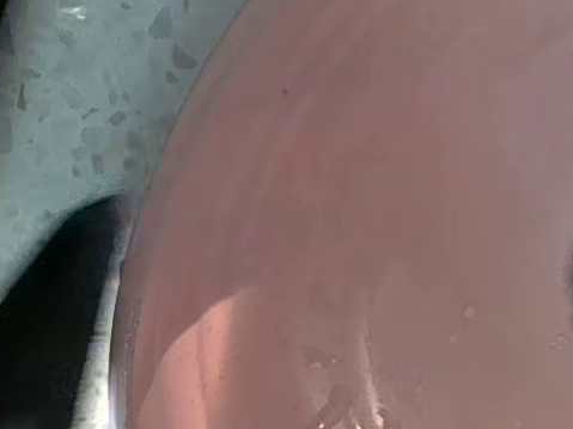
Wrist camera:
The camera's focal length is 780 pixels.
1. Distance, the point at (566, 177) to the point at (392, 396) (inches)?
about 2 inches
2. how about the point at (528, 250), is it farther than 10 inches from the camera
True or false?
false
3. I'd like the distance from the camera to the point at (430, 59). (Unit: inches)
about 5 inches
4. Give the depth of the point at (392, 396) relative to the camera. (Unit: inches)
about 6 inches
